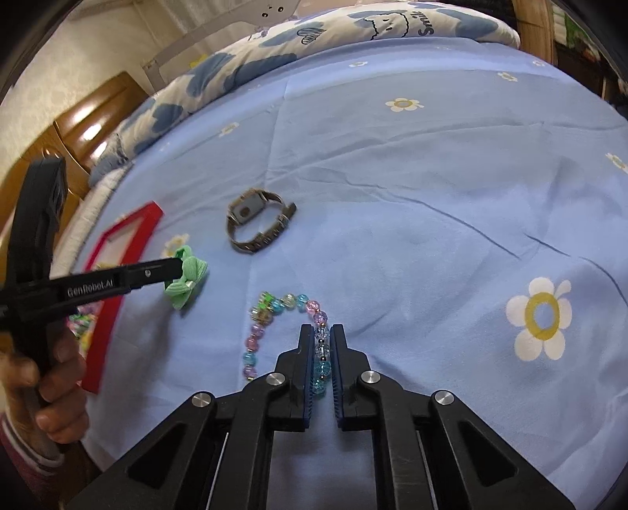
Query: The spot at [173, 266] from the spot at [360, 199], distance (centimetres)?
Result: 16.0
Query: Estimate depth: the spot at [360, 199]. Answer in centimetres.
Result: 18.3
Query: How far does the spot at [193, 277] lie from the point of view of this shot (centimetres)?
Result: 17.8
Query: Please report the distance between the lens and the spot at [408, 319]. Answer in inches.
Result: 4.8
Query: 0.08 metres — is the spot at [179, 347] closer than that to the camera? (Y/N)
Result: N
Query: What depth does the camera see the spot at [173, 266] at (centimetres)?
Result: 17.0
